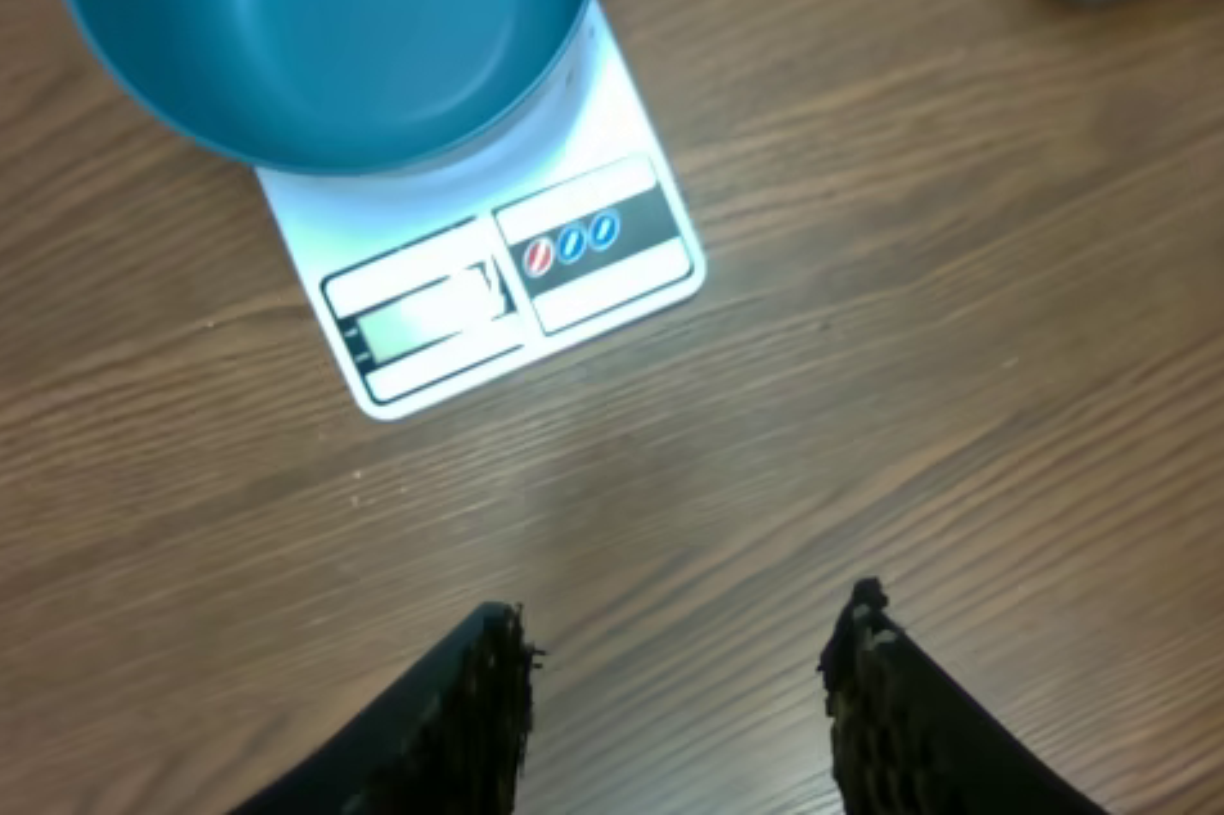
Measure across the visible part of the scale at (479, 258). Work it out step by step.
True span ≈ 15.0 cm
Edges: (309, 294), (656, 144)
Span in the image = √((656 − 309)² + (294 − 144)²) = 378 px
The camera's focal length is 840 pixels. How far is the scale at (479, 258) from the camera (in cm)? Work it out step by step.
Depth = focal length × true span ÷ span in the image = 840 × 15.0 ÷ 378 = 33.3 cm
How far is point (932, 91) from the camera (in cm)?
37.6
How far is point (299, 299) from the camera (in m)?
0.35
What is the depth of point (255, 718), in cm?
34.0
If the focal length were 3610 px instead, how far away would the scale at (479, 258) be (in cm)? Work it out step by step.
Depth = focal length × true span ÷ span in the image = 3610 × 15.0 ÷ 378 = 143.3 cm
